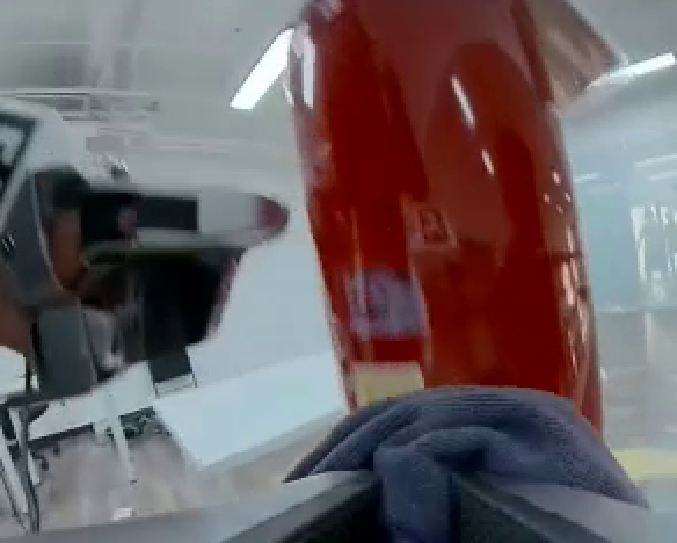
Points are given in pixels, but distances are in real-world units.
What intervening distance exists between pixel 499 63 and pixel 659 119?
18.861ft

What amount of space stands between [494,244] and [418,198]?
3.2 cm

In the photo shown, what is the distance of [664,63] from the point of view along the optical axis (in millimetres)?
2469

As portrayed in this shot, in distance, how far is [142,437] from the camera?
287.6 cm

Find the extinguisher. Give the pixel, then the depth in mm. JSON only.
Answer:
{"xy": [437, 198], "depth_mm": 117}

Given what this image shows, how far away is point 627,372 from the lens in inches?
80.43

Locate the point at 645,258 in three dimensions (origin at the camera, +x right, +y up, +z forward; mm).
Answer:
(4231, 257, 3725)

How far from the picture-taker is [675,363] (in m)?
1.89

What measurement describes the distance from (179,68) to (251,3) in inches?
47.37

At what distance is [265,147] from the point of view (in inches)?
169.70

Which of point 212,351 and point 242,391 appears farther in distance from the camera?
point 212,351

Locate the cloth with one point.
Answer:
(460, 430)

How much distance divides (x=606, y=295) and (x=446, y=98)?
560.3 cm

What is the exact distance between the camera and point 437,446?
3.52 inches

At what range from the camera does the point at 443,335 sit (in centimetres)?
12.1

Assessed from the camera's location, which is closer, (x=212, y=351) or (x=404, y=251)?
(x=404, y=251)

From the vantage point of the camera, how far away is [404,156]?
12.4cm

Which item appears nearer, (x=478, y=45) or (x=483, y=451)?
(x=483, y=451)

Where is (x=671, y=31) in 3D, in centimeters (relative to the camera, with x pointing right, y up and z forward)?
(386.5, 315.5, 266.3)
